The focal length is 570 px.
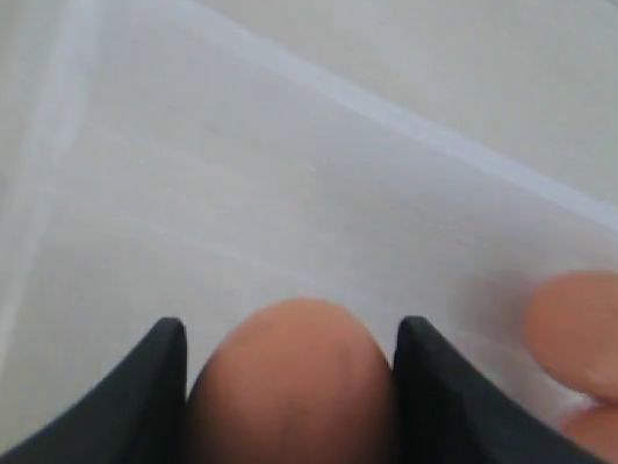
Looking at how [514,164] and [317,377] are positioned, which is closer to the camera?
[317,377]

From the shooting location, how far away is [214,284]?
0.197 m

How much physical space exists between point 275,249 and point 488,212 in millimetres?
95

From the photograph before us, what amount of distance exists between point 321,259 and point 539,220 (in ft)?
0.339

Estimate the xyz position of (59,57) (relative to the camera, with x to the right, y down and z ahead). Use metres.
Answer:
(-0.081, -0.057, 0.184)

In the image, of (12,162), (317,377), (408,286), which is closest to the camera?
(317,377)

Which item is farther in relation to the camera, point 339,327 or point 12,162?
point 12,162

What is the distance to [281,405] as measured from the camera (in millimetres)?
97

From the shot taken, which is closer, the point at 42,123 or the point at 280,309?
the point at 280,309

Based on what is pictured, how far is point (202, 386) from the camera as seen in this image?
4.19 inches

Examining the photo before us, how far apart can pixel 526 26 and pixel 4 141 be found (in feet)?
0.715

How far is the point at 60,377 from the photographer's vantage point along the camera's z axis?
0.178m

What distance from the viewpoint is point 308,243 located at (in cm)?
21.2

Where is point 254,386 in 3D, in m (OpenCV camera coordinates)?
(-0.009, 0.026, 0.099)

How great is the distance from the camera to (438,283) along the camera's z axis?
0.230 m

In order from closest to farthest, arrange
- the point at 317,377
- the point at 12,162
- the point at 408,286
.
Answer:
the point at 317,377, the point at 12,162, the point at 408,286

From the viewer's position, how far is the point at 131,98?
0.192m

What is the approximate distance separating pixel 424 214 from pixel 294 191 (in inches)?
2.20

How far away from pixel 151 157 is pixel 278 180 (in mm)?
46

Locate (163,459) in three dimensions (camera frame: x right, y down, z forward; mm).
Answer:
(-25, 40, 102)

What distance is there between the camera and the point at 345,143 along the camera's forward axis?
0.221m

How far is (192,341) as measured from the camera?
0.632 feet

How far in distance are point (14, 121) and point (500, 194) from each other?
187 millimetres
